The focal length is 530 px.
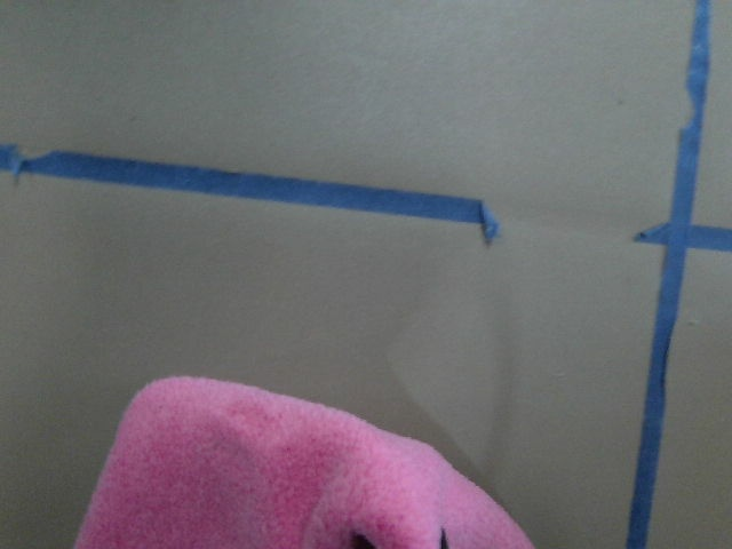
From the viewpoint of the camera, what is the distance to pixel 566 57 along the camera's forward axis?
22.0 cm

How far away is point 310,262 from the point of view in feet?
0.70

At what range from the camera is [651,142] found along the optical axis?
225mm

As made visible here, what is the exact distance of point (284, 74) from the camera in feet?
0.68

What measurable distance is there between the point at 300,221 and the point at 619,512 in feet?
0.61

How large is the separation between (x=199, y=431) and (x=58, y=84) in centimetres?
14.1

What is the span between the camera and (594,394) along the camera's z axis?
22.7cm

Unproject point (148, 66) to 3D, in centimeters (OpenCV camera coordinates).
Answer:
(-8.4, -7.9, 20.3)

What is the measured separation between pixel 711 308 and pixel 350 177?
0.549 feet

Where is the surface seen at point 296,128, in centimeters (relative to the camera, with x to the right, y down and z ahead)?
(-2.8, -5.7, 21.0)

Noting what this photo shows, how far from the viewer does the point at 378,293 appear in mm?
216

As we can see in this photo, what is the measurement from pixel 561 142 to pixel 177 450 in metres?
0.19

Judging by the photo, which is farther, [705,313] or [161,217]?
[705,313]

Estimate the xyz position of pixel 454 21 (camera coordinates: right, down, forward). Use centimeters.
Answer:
(3.5, -10.2, 21.4)

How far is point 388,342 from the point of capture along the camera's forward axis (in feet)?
0.71

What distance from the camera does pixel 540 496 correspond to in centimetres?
22.6

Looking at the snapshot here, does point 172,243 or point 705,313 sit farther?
point 705,313

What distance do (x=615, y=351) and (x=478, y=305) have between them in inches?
2.52

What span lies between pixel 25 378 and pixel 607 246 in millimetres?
240

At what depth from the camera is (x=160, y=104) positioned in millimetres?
204
